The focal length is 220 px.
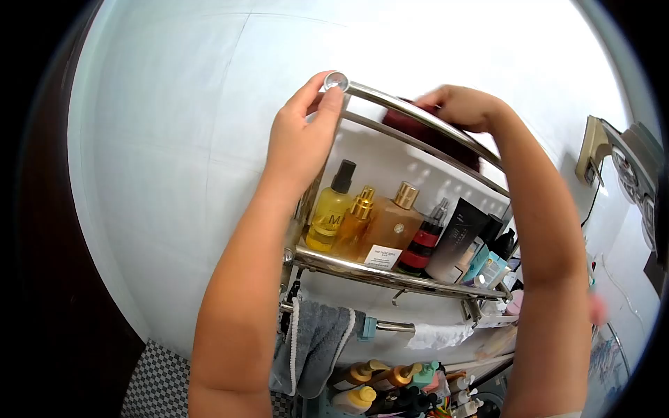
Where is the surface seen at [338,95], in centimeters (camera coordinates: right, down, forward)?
(-0.7, -11.1, 17.3)

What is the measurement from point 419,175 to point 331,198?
17.7cm

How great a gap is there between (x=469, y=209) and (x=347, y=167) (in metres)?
0.20

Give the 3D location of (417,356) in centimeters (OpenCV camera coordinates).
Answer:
(28.1, 54.8, 67.9)

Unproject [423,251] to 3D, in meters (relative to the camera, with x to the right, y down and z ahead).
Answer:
(0.122, 0.054, 0.319)

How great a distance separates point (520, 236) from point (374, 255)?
0.647 ft

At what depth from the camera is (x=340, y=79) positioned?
171mm

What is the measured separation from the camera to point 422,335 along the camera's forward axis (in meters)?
0.38

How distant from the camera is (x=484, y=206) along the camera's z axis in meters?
0.40

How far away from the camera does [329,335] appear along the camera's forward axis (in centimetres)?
34.3

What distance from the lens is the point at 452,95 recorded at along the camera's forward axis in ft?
0.67

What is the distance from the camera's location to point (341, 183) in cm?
30.6

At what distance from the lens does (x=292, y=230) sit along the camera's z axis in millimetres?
300

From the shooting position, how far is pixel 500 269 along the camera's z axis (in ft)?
1.09

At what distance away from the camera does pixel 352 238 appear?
29.6 centimetres
